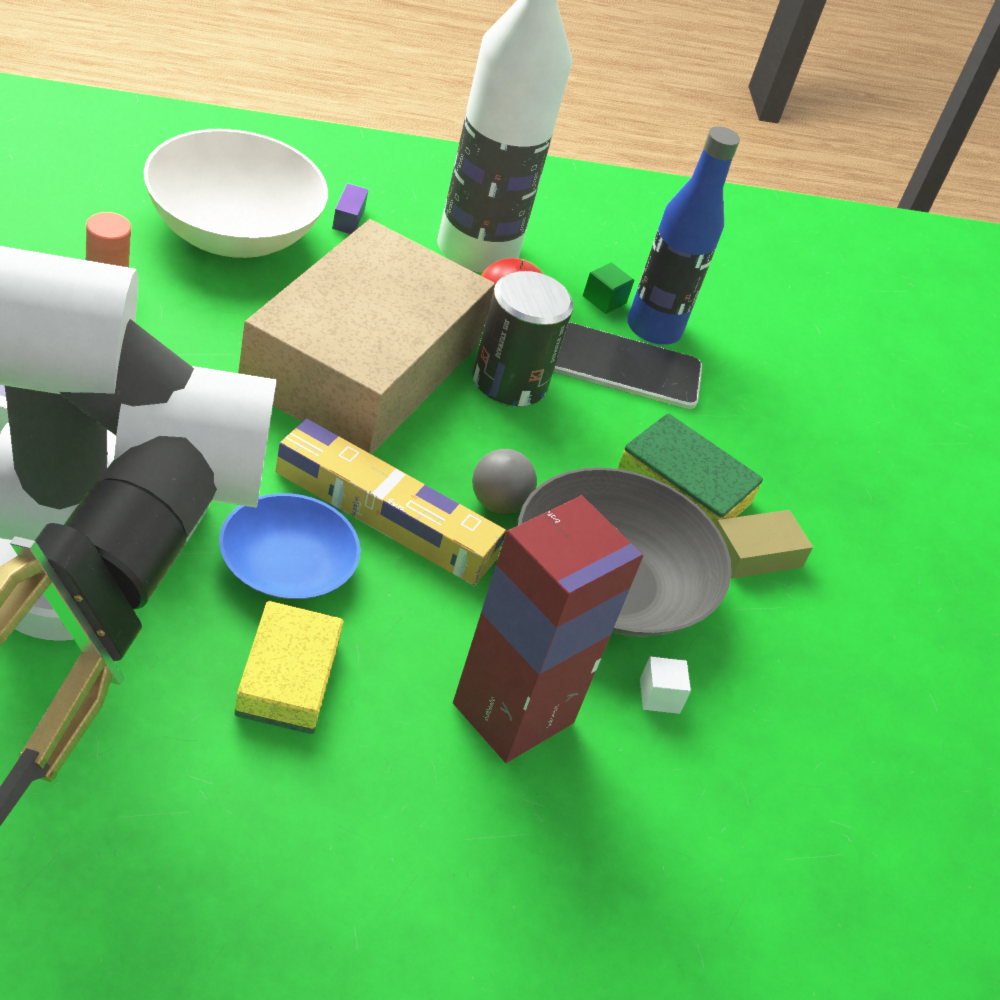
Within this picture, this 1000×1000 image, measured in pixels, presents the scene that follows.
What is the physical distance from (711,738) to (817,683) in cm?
12.3

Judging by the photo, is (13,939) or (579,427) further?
(579,427)

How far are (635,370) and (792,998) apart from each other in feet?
2.14

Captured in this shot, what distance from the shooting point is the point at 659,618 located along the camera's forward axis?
51.41 inches

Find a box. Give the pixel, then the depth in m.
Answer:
[390, 501], 1.294 m

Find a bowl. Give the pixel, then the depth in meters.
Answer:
[290, 546], 1.280 meters

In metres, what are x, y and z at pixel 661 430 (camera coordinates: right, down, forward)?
(0.150, -0.064, 1.438)

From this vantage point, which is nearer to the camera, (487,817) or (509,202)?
(487,817)

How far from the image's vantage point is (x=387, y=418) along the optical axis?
1.37 m

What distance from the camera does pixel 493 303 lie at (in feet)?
4.63

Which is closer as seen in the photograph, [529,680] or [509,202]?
[529,680]

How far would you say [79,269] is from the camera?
93.7cm

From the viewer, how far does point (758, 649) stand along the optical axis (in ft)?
4.32

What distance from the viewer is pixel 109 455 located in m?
1.10

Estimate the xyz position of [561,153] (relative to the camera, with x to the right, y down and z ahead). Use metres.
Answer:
(0.121, -0.681, 3.046)

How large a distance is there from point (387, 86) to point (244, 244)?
171.0cm

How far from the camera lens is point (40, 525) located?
3.595 feet

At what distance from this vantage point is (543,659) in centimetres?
109.0

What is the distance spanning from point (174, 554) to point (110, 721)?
0.797 feet
